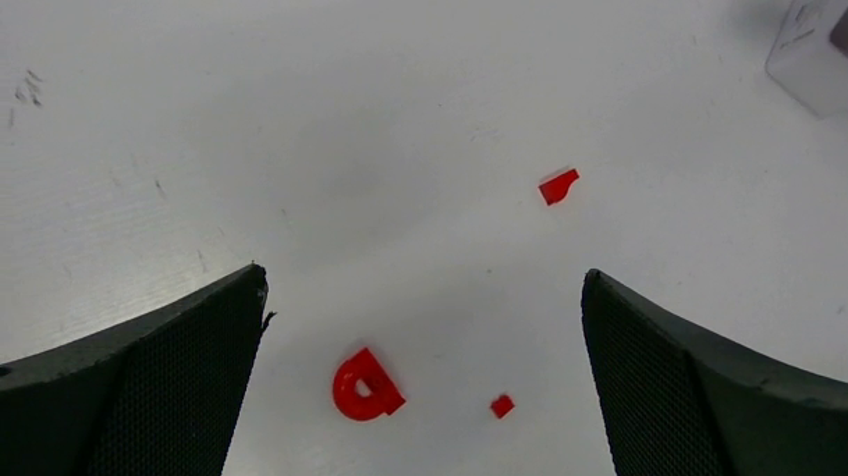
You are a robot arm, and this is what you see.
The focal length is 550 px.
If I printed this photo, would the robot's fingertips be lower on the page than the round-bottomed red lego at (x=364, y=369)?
No.
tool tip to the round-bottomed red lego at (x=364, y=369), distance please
26 cm, roughly.
